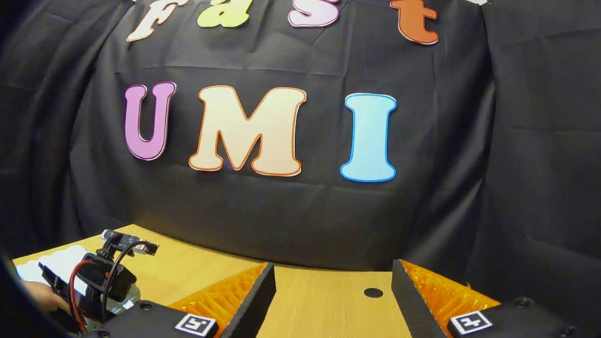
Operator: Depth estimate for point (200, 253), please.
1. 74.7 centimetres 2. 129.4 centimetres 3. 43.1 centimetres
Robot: 1
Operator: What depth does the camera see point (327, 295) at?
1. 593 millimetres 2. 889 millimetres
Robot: 1
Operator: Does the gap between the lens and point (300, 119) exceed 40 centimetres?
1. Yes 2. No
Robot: 1
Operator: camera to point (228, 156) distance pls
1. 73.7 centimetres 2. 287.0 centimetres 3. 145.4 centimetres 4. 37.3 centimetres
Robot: 1
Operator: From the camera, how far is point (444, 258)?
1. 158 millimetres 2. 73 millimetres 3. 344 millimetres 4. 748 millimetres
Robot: 4
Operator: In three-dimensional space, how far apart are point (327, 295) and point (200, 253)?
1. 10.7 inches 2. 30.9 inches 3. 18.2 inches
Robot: 3
